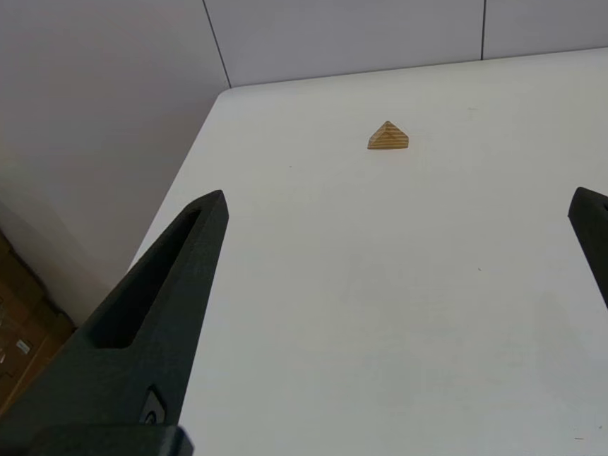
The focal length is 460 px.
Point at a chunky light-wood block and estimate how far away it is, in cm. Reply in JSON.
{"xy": [388, 140], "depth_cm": 54.2}
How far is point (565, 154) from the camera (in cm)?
49.8
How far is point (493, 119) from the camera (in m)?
0.57
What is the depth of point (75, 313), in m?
1.21
